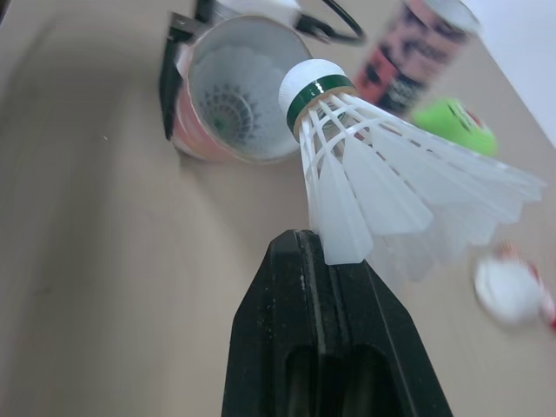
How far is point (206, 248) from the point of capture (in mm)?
239

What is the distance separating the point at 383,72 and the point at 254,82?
172 mm

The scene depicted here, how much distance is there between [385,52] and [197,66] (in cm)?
20.6

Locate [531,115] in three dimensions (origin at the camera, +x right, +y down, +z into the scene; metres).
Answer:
(0.444, -0.162, 0.595)

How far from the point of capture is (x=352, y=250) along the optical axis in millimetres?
70

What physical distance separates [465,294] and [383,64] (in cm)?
22.3

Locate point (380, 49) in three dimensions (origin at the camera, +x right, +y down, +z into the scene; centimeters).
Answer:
(9.2, -14.4, 30.9)

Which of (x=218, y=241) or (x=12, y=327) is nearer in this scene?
(x=12, y=327)

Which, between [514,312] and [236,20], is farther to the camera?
[514,312]

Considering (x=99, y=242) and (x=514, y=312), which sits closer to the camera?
(x=99, y=242)

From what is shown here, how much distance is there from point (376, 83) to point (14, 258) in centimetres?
30.8

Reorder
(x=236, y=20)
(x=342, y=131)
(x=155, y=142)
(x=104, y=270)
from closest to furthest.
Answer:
(x=342, y=131)
(x=236, y=20)
(x=104, y=270)
(x=155, y=142)

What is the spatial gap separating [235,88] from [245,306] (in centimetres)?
14.9

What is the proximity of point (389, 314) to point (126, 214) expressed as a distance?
20.9cm

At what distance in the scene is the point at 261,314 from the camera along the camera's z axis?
0.063 metres

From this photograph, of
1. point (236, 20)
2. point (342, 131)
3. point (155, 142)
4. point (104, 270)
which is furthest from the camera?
point (155, 142)

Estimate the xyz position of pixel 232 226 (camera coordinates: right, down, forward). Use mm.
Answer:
(-35, 13, 256)

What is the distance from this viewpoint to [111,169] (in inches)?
9.54

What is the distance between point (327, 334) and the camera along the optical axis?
5.7 centimetres

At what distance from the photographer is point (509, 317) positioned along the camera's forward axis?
299 millimetres

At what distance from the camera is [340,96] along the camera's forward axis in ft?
0.321

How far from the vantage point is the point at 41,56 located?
0.893 ft

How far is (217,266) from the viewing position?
0.770 ft
